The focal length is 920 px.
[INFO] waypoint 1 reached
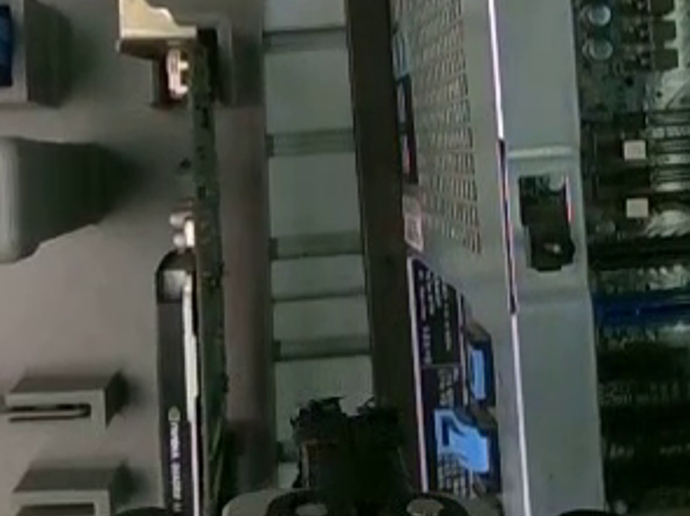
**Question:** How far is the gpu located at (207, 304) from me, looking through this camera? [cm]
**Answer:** 28.2 cm

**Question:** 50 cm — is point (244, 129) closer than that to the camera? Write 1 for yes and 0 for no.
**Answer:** 1

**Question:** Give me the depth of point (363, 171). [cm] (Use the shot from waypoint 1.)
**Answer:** 33.6 cm

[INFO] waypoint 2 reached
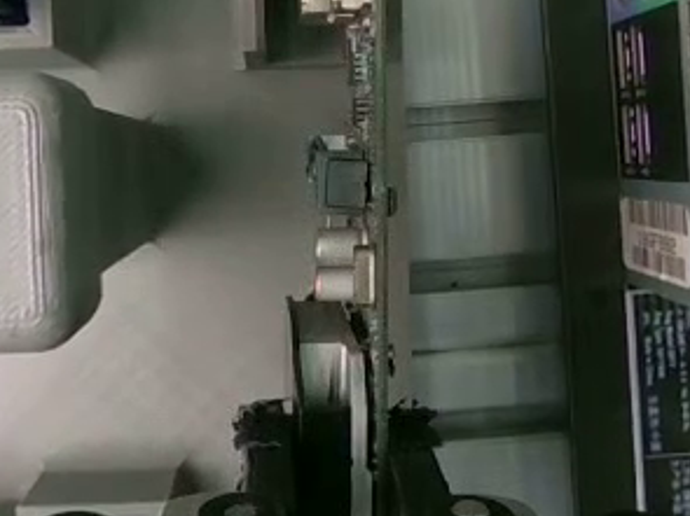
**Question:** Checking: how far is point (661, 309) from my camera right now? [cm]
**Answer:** 22.9 cm

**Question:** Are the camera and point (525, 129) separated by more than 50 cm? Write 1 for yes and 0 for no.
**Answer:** 0

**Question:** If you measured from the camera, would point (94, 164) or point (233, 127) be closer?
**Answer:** point (94, 164)

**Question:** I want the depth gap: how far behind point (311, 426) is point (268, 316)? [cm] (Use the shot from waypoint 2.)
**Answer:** 8.5 cm

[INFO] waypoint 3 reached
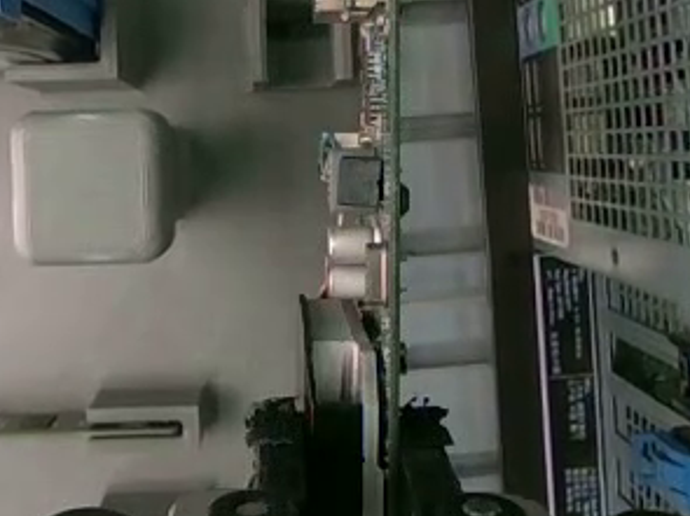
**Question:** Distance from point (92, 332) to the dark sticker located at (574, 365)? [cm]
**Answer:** 16.1 cm

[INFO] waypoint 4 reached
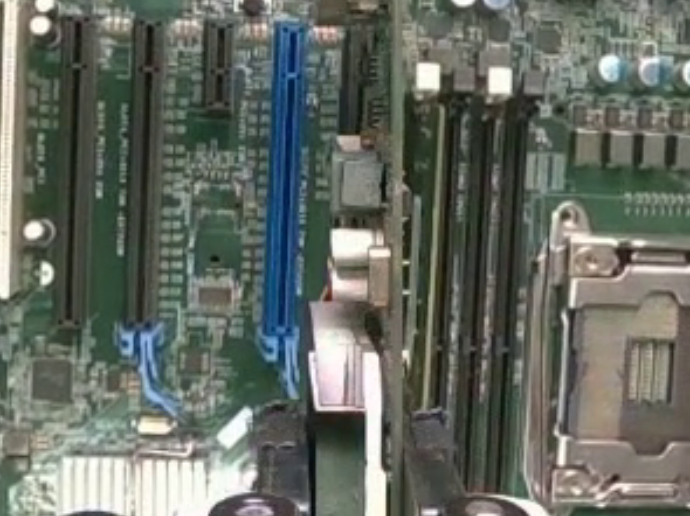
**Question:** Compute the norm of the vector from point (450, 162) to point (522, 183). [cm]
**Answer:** 2.3 cm

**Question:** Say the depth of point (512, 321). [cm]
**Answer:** 28.3 cm

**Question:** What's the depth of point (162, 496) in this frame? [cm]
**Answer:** 27.5 cm

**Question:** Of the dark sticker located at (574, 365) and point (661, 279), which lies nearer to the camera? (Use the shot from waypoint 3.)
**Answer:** point (661, 279)

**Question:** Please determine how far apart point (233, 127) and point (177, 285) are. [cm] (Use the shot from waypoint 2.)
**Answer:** 4.2 cm

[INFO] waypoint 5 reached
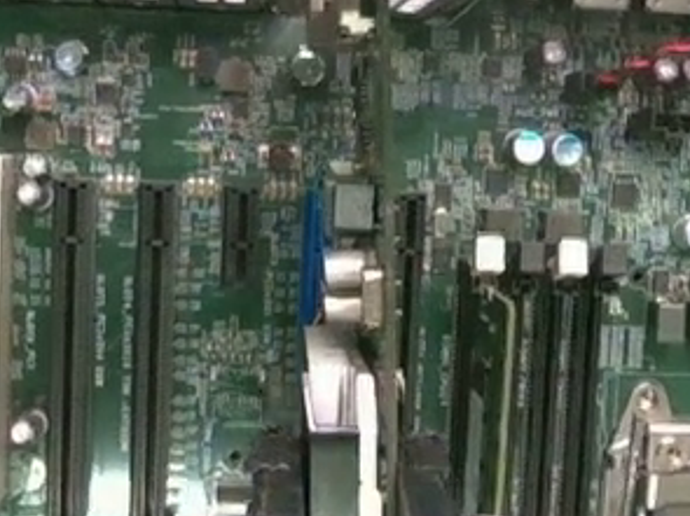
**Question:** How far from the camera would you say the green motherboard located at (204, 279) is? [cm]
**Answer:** 22.9 cm

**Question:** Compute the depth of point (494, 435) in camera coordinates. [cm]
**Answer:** 23.9 cm

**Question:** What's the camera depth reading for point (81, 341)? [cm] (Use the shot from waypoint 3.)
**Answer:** 31.1 cm

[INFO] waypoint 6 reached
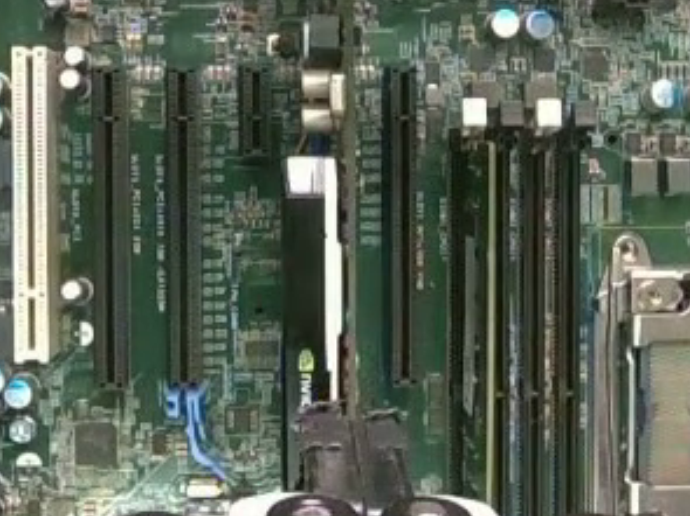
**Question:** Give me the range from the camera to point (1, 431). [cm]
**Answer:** 25.9 cm

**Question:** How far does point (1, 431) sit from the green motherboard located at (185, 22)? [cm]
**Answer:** 12.7 cm

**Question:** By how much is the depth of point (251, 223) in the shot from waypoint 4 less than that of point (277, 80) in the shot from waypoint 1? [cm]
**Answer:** 7.3 cm

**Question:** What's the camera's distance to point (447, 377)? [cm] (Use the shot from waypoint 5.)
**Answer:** 24.0 cm

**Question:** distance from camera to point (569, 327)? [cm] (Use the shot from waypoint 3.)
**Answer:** 30.9 cm

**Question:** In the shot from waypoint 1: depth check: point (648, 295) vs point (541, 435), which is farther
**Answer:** point (648, 295)

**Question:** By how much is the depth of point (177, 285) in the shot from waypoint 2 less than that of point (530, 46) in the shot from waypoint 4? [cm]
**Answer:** 4.3 cm

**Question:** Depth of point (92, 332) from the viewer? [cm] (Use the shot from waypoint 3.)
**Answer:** 31.1 cm

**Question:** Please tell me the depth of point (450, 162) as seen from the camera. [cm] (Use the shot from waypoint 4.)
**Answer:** 27.2 cm

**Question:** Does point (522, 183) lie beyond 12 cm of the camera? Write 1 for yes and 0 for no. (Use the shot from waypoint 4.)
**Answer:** 1

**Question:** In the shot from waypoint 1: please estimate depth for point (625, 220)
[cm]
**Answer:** 33.9 cm

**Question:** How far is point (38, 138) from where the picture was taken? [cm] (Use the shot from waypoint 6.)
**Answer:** 24.2 cm

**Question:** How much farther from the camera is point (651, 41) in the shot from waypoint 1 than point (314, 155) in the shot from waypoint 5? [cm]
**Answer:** 10.3 cm

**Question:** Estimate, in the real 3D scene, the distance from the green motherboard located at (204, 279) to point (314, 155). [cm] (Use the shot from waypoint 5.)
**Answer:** 4.1 cm

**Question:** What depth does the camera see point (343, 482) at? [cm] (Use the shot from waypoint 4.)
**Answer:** 13.6 cm

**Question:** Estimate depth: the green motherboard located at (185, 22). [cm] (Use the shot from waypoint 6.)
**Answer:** 25.4 cm

